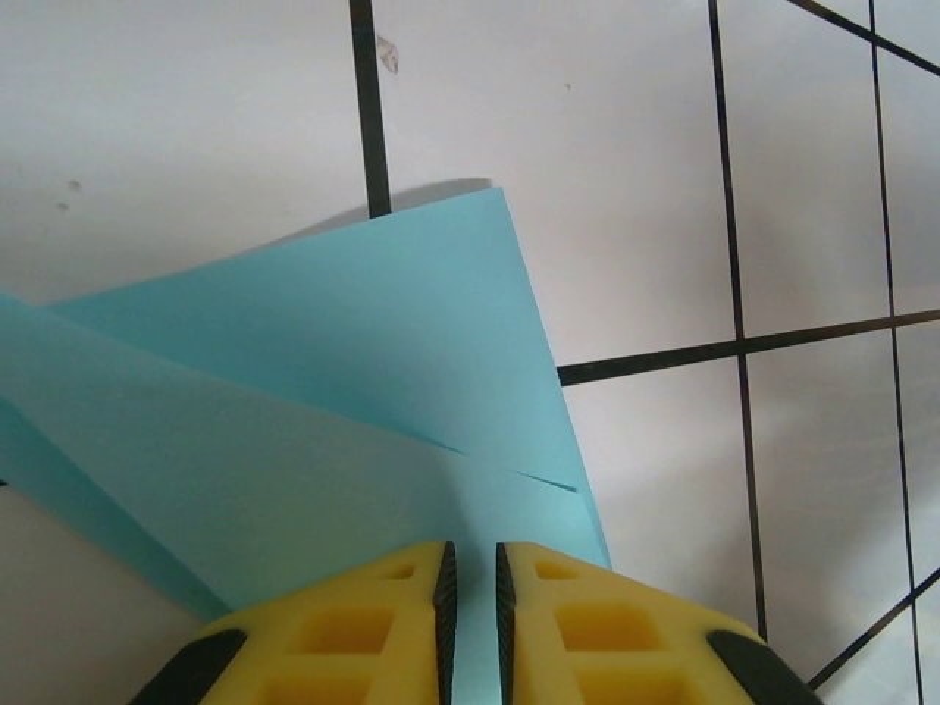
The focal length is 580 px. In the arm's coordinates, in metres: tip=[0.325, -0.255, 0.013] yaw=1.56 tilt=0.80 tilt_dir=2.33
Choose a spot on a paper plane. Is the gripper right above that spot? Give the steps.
Paper plane: at (338, 382)
Where the gripper would land: (456, 559)
Gap right in the image ≈ -0.021 m
Gap up in the image ≈ 0.030 m
Image right, in the arm's axes = (cos(yaw), sin(yaw)) = (cos(1.56), sin(1.56)) = (0.011, 1.000)
Image up, in the arm's axes = (-sin(yaw), cos(yaw)) = (-1.000, 0.011)
Move = gap right × image right + gap up × image up = -0.021 × (0.011, 1.000) + 0.030 × (-1.000, 0.011) = (-0.030, -0.021) m
Target = tip + move = (0.325, -0.255) + (-0.030, -0.021) = (0.295, -0.276) m
Distance to move = √((-0.030)² + (-0.021)²) = 0.037 m
Lined up (within 0.02 m)? 0.037 ≥ 0.02, so no
